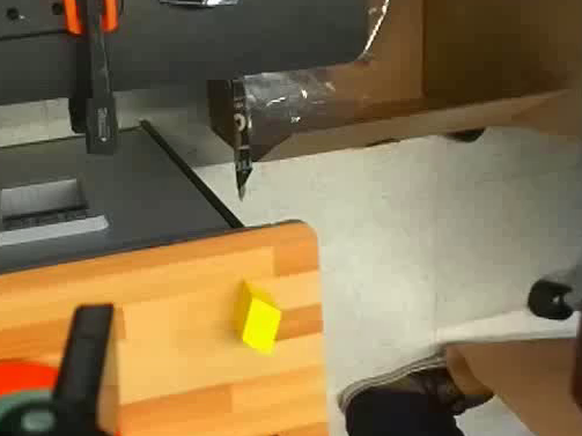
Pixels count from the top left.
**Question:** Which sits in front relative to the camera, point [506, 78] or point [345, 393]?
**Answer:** Point [506, 78] is nearer the lens.

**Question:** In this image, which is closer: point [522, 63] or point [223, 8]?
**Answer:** Looks like point [223, 8].

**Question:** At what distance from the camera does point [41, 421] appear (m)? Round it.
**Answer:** Its depth is about 0.11 metres.

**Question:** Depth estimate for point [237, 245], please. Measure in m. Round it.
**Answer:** Around 0.70 metres.

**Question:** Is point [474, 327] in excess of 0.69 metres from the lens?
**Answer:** yes

